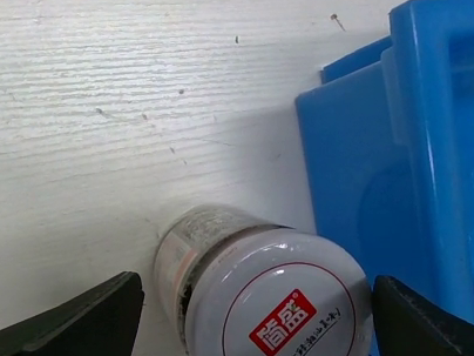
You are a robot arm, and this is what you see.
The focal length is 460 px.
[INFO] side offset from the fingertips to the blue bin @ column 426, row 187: Right 2.0 in.
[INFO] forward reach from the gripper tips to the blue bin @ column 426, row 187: 0.5 in.
